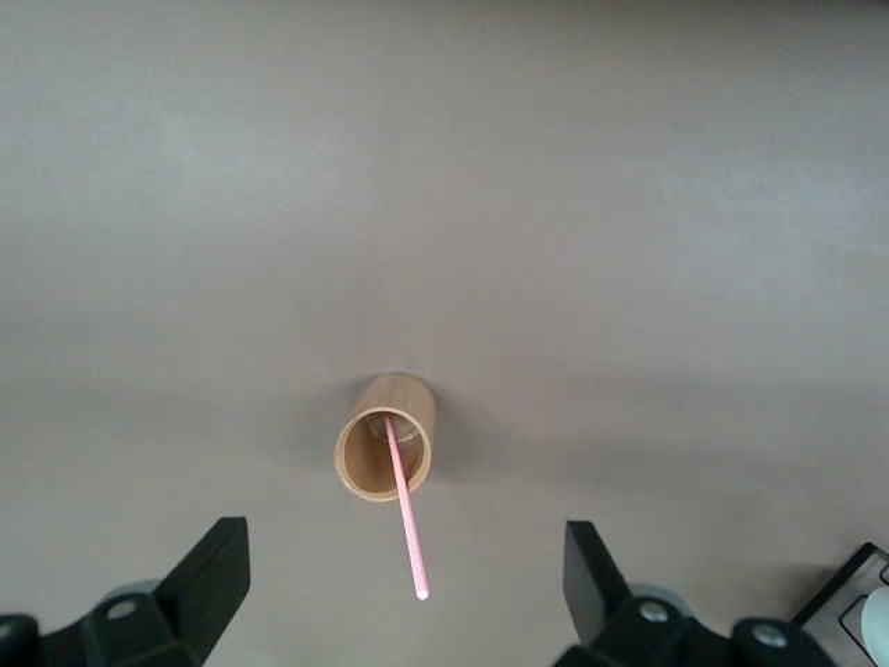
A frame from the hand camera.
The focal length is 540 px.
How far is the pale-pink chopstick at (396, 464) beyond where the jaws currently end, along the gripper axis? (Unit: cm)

~28 cm

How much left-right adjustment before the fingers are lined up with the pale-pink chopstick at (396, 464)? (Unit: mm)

29 mm to the left

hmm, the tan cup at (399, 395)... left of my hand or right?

left

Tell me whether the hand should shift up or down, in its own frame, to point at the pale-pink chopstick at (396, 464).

down

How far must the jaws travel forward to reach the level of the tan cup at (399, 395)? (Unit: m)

~0.31 m

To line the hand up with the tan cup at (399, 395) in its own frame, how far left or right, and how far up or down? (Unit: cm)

3 cm to the left; 3 cm down

